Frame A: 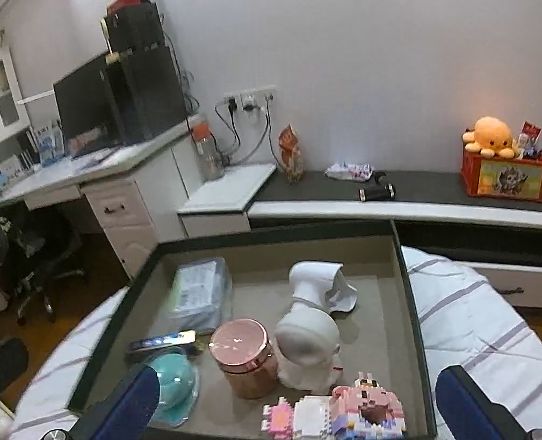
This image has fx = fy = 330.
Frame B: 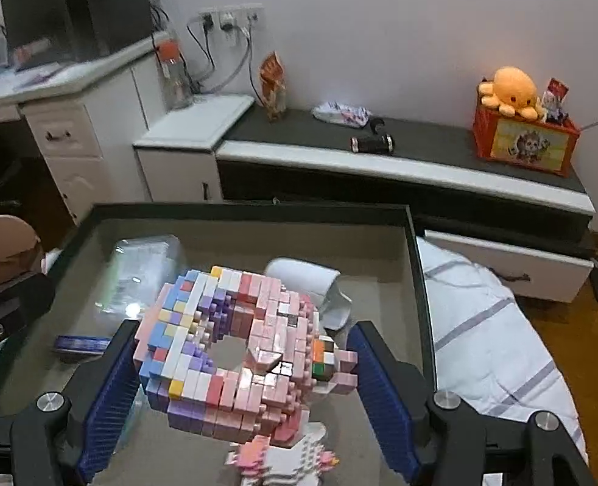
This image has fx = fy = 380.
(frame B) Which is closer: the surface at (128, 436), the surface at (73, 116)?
The surface at (128, 436)
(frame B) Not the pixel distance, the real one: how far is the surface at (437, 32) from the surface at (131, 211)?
About 43.9 inches
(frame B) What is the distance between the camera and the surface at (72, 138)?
About 37.9 inches
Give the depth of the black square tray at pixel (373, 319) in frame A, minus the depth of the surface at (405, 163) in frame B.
-28.2 inches
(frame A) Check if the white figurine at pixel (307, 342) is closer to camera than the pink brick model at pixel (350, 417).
No
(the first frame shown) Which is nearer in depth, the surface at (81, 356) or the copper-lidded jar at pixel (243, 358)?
The copper-lidded jar at pixel (243, 358)
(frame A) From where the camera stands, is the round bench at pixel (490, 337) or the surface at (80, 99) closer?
The round bench at pixel (490, 337)
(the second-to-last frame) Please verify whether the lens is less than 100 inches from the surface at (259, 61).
Yes
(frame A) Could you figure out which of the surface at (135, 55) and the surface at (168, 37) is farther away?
The surface at (168, 37)
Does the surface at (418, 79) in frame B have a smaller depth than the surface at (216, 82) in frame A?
Yes
